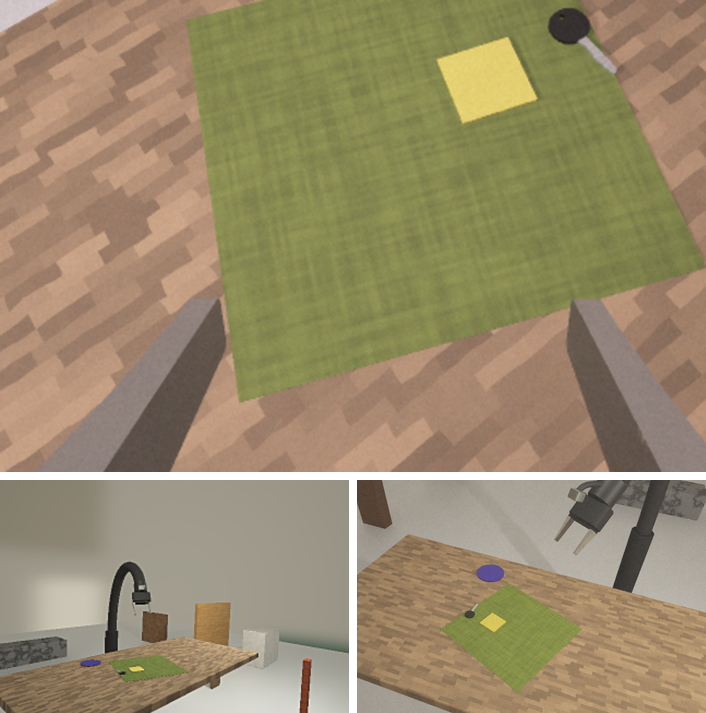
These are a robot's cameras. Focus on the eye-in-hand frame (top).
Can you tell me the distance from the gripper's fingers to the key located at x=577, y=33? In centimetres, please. 31.6 cm.
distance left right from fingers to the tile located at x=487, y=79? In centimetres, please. Right by 5.1 cm.
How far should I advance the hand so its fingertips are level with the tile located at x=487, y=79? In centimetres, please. 27.4 cm.
